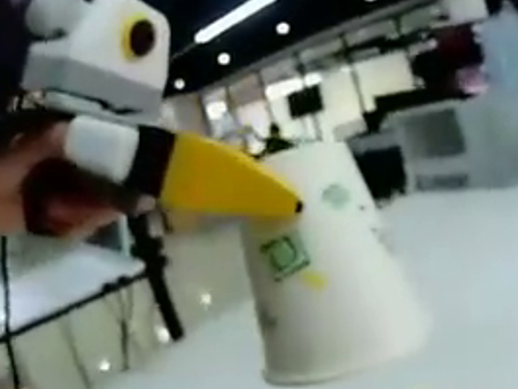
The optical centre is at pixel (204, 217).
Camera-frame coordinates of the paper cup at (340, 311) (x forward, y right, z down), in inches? [5.5, 1.6, 1.3]
